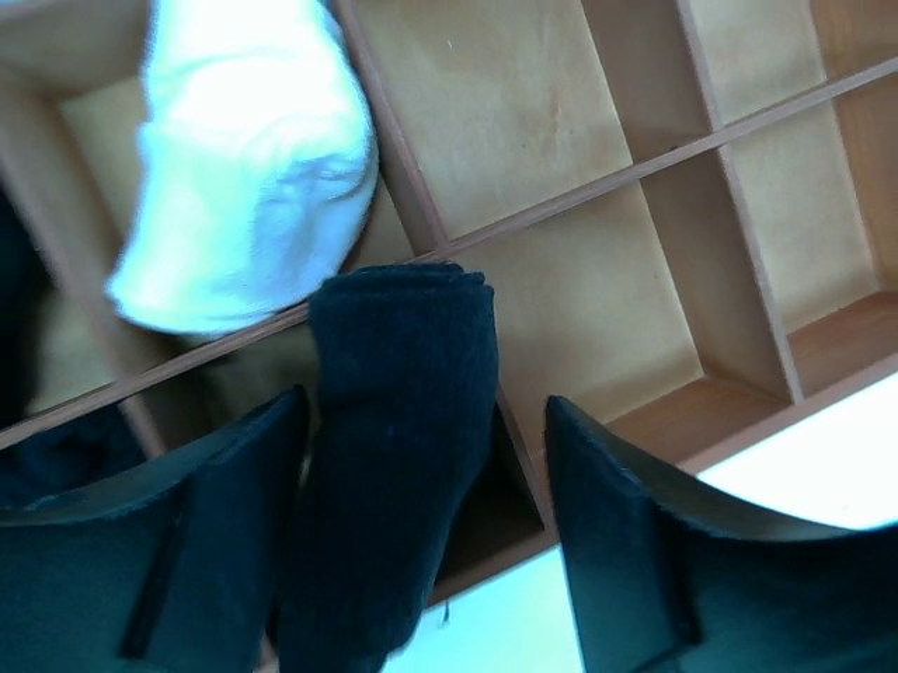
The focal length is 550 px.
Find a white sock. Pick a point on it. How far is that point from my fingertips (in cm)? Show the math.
Where the fingertips would meet: pixel (425, 405), depth ≈ 14.9 cm
White sock: pixel (246, 168), depth ≈ 12.9 cm
Ahead = object depth - fingertip depth = 12.9 - 14.9 = -2.0 cm
Right of the fingertips ≈ -4.1 cm
Down from the fingertips ≈ -5.8 cm
Distance = √(ahead² + right² + down²) = √((-2.0)² + (-4.1)² + (-5.8)²) = 7.4 cm
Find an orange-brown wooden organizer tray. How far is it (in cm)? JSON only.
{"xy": [491, 112], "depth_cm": 18.1}
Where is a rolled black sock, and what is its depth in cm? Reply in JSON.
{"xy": [400, 379], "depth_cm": 12.1}
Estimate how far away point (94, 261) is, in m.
0.14
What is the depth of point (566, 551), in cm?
12.4
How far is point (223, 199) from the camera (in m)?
0.13
